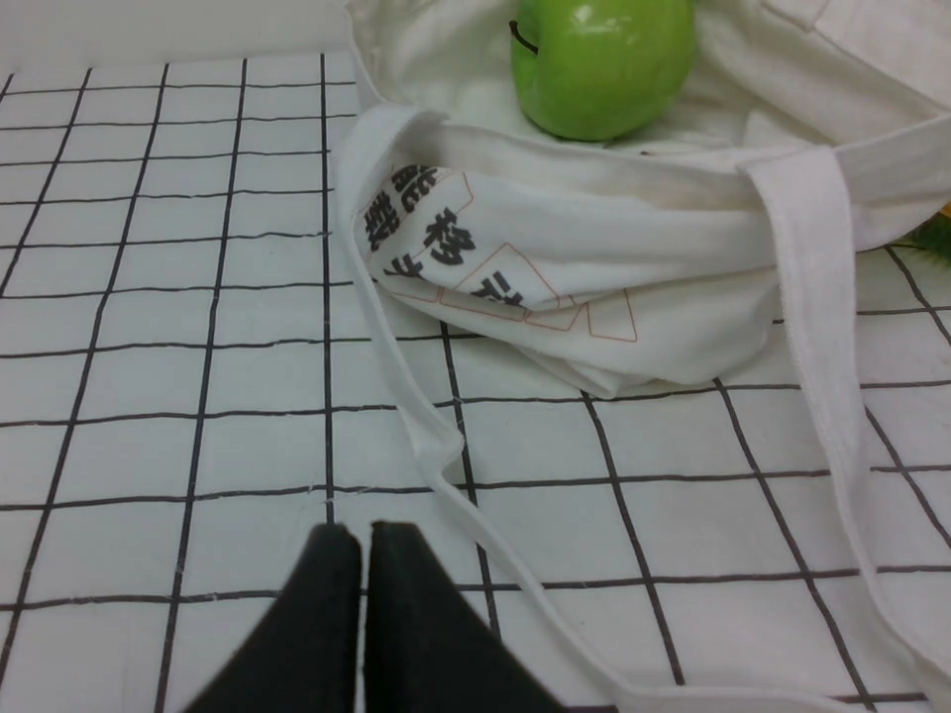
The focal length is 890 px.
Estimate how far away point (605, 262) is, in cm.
28.7
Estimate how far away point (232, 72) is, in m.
0.535
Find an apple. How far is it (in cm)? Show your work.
Pixel: (598, 63)
Endpoints: (511, 71), (689, 71)
Size in pixels = 689 - 511 = 178 px
Physical size: about 6.9 cm
Distance from the camera = focal length * physical size / size in pixels = 890 * 6.9 / 178 = 34.5 cm
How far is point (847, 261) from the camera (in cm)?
24.6
